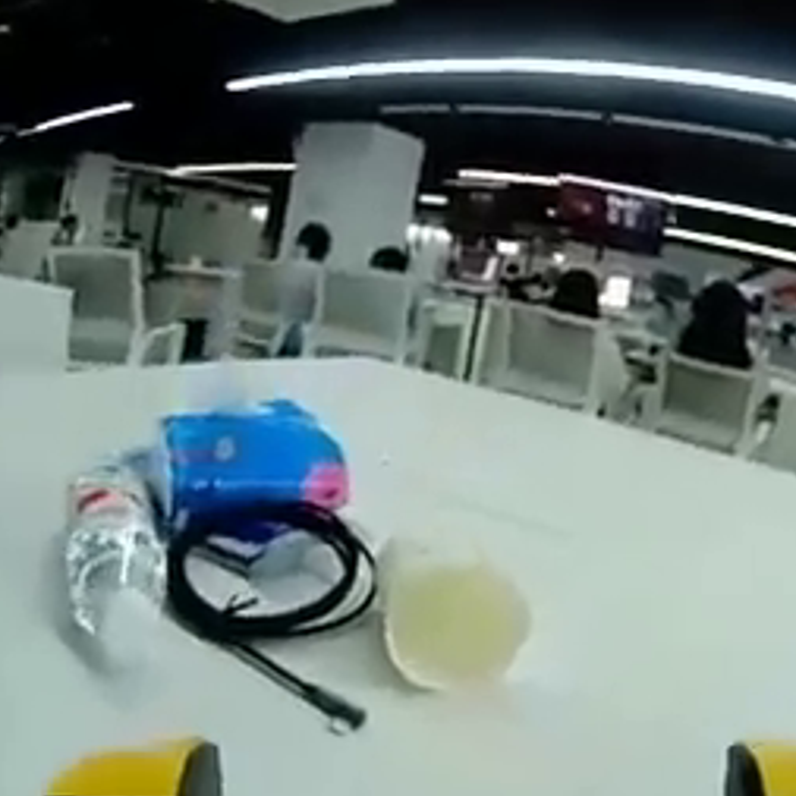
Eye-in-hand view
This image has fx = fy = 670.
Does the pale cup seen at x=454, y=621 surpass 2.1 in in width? Yep
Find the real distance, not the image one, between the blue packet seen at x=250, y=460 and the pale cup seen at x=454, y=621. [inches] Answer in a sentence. Measured in 3D, the distance from the blue packet seen at x=250, y=460 to the pale cup seen at x=454, y=621 is 8.2 in.
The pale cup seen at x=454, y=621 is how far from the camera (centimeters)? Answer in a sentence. The pale cup seen at x=454, y=621 lies at roughly 32.8 cm from the camera.
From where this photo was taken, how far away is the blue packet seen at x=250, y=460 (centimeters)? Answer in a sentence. Relative to the camera, the blue packet seen at x=250, y=460 sits at a depth of 45.8 cm.
